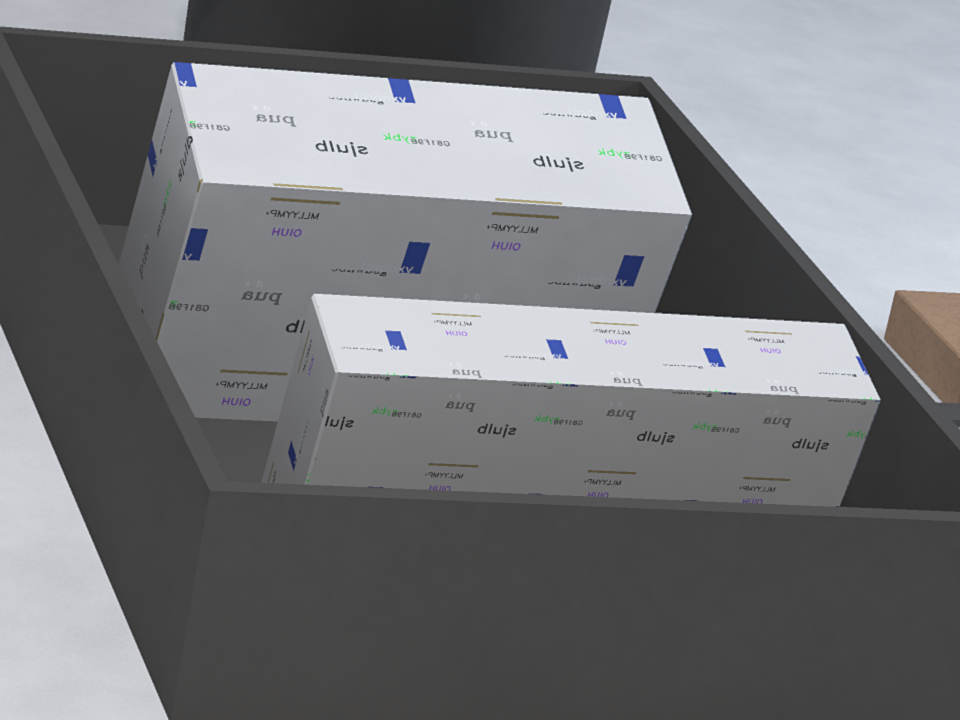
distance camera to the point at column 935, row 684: 1.25m
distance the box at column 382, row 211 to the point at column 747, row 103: 0.50m
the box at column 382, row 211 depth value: 1.33m
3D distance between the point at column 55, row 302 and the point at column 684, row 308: 0.27m
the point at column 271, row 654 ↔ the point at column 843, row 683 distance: 0.18m
